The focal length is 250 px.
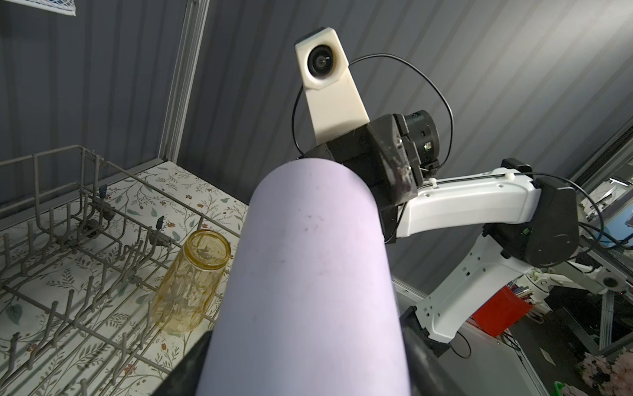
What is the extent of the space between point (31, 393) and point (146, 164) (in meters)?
0.534

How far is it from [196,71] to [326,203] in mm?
733

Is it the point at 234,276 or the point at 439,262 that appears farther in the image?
the point at 439,262

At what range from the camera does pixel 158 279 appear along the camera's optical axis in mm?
444

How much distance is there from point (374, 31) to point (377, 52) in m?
0.040

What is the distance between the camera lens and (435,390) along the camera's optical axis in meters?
0.068

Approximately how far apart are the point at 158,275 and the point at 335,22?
24.81 inches

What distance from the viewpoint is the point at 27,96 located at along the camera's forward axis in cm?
37.1

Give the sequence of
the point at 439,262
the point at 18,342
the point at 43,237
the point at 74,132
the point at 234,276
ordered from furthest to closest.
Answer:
the point at 439,262
the point at 74,132
the point at 43,237
the point at 18,342
the point at 234,276

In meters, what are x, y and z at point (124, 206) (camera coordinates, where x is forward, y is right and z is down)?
(0.531, -0.425, 0.018)

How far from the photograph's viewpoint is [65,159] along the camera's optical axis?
1.553 ft

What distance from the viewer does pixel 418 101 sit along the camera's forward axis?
62.0cm

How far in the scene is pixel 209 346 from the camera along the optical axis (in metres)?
0.078

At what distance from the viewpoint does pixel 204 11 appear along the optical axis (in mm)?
608

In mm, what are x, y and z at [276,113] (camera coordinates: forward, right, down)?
(682, -112, -217)

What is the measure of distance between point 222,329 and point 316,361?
1.23 inches

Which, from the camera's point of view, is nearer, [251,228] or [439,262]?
[251,228]

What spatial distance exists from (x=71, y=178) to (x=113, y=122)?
14.1 cm

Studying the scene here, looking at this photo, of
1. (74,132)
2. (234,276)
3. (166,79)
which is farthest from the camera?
(166,79)

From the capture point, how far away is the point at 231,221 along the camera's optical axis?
0.661 m

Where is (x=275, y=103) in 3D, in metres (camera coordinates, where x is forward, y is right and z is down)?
(0.673, -0.112, -0.237)

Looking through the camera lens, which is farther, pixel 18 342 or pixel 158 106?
pixel 158 106

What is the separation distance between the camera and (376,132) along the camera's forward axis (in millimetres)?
194
